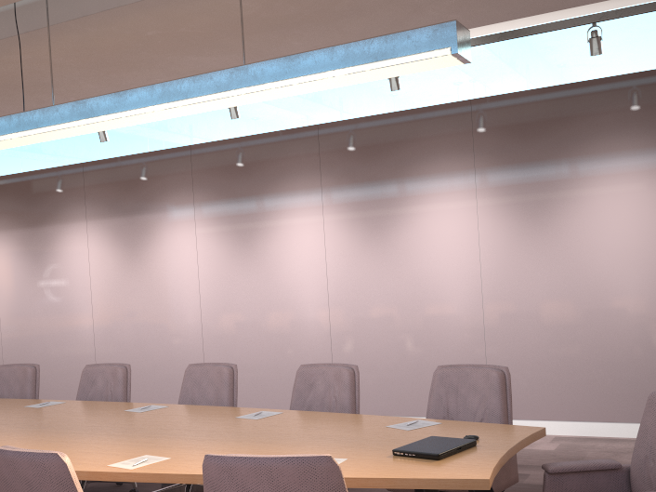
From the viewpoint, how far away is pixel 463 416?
473 cm

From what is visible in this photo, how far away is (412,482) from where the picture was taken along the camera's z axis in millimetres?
3051

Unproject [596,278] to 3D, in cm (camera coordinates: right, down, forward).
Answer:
(229, 28, 716)

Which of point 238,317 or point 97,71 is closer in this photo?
point 97,71

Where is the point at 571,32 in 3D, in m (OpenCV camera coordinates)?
(2.17, -1.90, 7.60)

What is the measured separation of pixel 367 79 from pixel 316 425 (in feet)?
5.77

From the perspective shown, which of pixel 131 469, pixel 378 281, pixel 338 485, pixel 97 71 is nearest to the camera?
pixel 338 485

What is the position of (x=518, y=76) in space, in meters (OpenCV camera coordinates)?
(1.74, -1.55, 7.80)

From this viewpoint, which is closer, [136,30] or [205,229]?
[136,30]

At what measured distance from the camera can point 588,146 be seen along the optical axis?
720 cm

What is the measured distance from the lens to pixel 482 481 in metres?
2.99

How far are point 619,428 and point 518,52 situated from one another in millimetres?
3477

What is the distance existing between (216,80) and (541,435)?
2262 millimetres

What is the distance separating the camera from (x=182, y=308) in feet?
29.6

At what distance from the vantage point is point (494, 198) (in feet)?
24.8

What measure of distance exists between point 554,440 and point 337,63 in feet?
15.1

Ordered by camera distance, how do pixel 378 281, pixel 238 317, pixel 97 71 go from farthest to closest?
pixel 238 317 > pixel 378 281 > pixel 97 71

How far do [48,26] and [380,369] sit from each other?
184 inches

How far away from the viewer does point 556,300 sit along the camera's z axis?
24.0 feet

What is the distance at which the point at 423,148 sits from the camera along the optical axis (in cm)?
784

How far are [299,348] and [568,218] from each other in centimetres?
291

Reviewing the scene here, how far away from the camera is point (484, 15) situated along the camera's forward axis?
5334mm

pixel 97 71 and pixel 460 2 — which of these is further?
pixel 97 71
